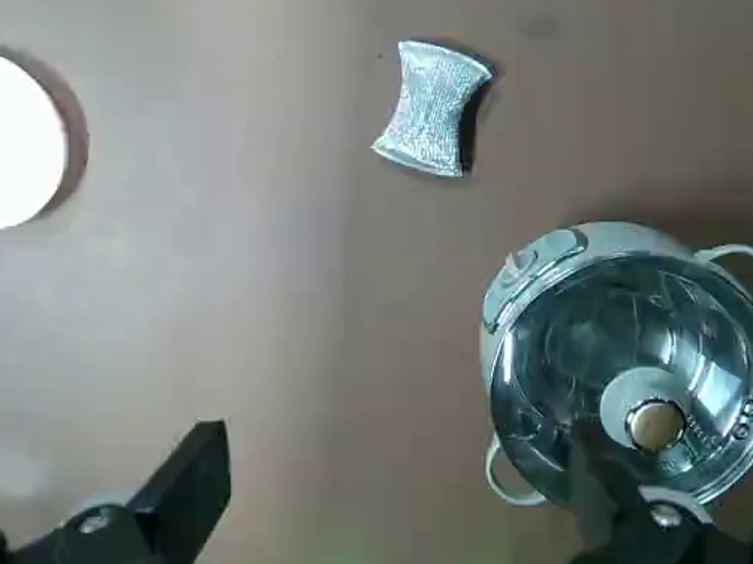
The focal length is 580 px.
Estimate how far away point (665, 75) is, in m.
0.561
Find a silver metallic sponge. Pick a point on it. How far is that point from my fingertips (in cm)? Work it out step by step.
Where the fingertips would meet: at (404, 425), depth ≈ 15.6 cm
Silver metallic sponge: at (442, 78), depth ≈ 56.4 cm
Forward = object depth − fingertip depth = 56.4 − 15.6 = 40.8 cm
Right of the fingertips ≈ 1.5 cm
Down from the fingertips ≈ -19.5 cm
Straight-line distance = √(forward² + right² + down²) = √(40.8² + 1.5² + (-19.5)²) = 45.2 cm
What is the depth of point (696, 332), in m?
0.543
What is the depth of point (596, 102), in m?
0.569
